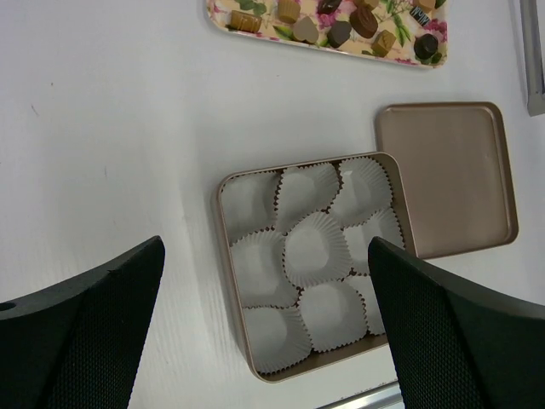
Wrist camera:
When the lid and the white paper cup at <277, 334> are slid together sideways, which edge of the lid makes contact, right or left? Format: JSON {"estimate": "left"}
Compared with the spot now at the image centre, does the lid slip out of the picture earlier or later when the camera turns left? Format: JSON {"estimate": "earlier"}
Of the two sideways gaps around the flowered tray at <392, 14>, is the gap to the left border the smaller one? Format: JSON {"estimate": "no"}
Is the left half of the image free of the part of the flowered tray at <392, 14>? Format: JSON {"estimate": "yes"}
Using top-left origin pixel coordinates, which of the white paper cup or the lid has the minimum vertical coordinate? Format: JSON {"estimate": "the lid"}
